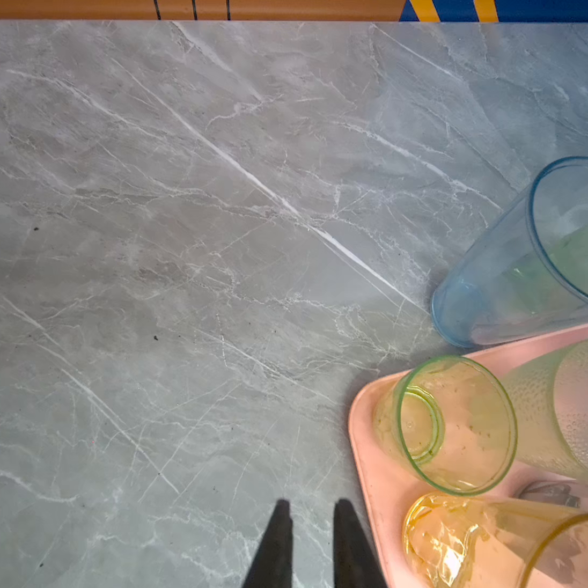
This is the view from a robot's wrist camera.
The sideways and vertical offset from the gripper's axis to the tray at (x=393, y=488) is 0.06 meters to the right and 0.14 meters down.
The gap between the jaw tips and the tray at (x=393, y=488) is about 0.19 meters.
